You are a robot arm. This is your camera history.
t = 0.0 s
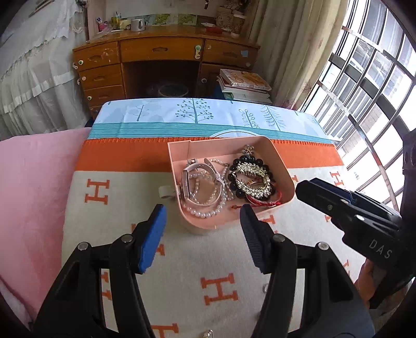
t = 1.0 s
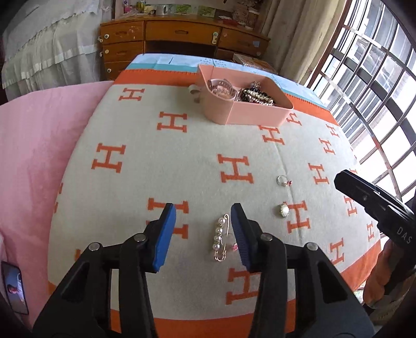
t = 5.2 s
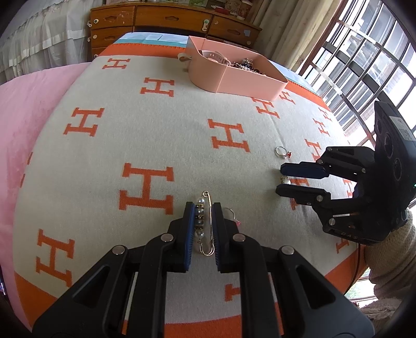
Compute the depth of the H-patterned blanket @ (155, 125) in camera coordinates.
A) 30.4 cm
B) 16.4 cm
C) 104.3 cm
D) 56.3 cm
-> B)
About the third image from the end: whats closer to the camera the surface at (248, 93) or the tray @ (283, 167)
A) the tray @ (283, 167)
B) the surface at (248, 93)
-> A)
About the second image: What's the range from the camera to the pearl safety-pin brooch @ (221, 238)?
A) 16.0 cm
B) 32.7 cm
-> A)
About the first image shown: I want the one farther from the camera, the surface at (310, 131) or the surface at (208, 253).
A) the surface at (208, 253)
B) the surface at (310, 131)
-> B)
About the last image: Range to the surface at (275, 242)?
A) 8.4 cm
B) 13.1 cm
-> B)
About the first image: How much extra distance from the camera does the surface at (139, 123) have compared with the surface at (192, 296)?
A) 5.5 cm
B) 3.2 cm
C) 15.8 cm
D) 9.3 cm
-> C)
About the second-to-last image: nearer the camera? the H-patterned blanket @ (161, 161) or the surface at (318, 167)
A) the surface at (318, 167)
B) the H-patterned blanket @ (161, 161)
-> B)
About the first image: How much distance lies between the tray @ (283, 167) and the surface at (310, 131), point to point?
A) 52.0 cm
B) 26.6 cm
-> B)
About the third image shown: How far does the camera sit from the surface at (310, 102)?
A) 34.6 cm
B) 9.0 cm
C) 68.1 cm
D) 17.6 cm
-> A)
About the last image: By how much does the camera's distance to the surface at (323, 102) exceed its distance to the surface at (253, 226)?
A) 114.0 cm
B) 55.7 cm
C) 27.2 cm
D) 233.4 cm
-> C)
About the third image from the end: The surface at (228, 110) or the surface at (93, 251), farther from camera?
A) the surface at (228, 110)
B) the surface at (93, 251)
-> A)
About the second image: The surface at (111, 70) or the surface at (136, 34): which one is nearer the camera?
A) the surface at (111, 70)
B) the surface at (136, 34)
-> B)
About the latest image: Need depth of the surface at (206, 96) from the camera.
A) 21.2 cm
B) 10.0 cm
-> A)
